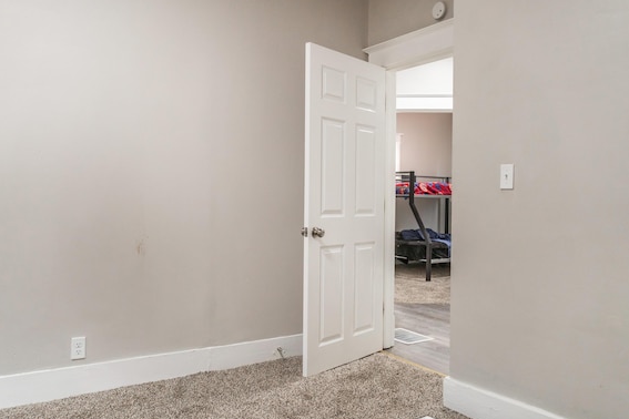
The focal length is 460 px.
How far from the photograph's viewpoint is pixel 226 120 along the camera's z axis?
2.89 metres

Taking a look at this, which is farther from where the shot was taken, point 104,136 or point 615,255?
point 104,136

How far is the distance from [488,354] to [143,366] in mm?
1848

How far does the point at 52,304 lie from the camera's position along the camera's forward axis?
7.84 feet

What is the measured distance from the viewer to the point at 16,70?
2.31 meters

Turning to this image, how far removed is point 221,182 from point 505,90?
1.68 meters

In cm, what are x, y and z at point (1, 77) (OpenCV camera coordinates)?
(-153, -65, 228)

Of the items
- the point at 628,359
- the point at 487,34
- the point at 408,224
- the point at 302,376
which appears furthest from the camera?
the point at 408,224

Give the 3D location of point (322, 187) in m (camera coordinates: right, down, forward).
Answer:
(0.05, -0.13, 2.81)

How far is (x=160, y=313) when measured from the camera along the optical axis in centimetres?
268

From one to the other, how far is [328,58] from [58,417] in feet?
7.83

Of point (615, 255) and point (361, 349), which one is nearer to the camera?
point (615, 255)

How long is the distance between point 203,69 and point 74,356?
1.76m

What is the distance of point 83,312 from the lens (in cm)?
246

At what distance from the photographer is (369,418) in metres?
2.19

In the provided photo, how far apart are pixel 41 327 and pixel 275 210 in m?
1.47

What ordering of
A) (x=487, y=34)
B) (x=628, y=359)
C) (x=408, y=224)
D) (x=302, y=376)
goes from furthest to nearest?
(x=408, y=224) → (x=302, y=376) → (x=487, y=34) → (x=628, y=359)

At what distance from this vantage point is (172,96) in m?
2.71

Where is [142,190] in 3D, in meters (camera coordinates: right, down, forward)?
(-0.97, -0.11, 2.62)

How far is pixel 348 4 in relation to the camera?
3.39 metres

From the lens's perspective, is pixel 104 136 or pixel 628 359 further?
pixel 104 136

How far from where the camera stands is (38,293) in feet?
7.74

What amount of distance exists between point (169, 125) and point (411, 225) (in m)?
6.39
